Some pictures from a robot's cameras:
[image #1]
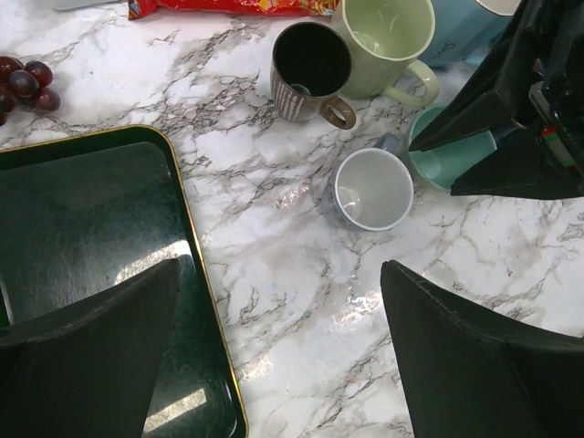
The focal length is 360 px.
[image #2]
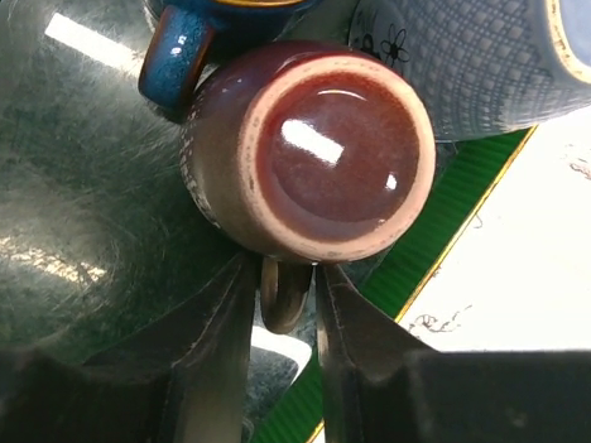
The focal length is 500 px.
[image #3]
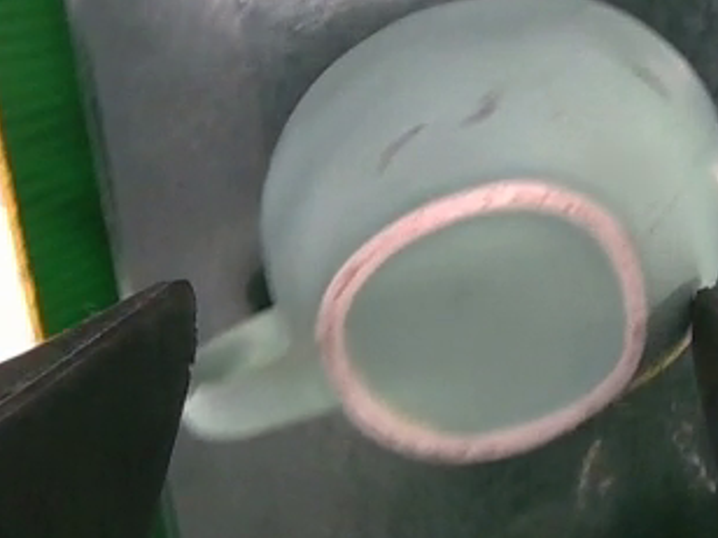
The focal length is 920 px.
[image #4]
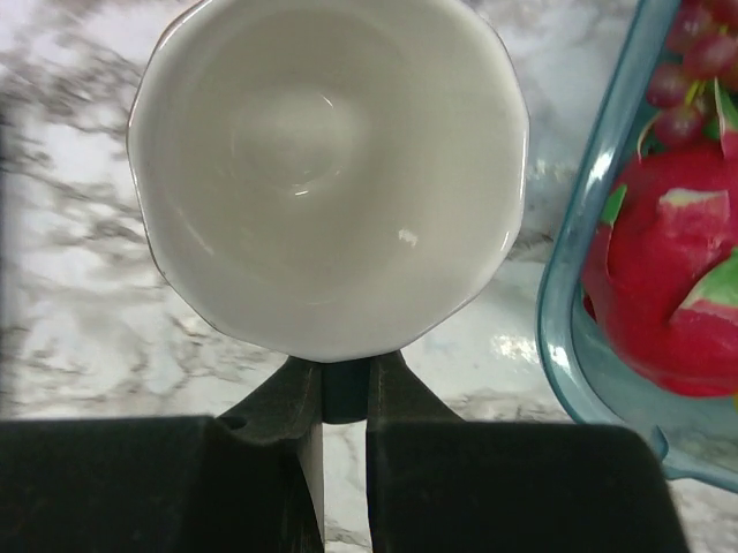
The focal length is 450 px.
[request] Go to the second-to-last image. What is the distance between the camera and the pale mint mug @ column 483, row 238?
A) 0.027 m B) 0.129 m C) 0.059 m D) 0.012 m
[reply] B
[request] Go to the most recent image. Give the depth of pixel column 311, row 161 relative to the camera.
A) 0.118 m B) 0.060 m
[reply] A
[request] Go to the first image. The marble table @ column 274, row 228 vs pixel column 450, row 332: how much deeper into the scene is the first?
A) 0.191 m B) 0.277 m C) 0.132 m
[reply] B
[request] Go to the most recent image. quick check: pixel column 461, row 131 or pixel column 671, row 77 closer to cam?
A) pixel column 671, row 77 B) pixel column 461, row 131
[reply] B
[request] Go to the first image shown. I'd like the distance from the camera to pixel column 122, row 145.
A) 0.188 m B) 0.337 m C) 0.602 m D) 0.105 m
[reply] B
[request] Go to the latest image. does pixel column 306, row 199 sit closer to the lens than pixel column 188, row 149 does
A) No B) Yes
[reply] A
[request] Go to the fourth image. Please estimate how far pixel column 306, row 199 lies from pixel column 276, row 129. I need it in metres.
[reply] 0.019 m
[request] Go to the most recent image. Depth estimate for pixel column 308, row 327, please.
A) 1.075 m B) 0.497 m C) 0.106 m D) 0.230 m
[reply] C
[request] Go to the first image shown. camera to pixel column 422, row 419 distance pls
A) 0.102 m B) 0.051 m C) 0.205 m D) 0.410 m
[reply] A
